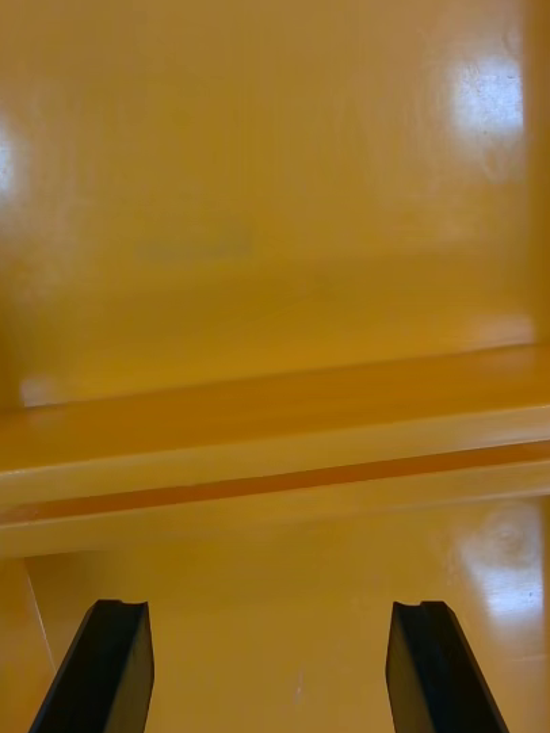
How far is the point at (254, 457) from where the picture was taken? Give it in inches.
approximately 8 in
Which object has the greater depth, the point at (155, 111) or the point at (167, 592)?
the point at (167, 592)
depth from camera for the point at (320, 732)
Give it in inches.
approximately 12 in
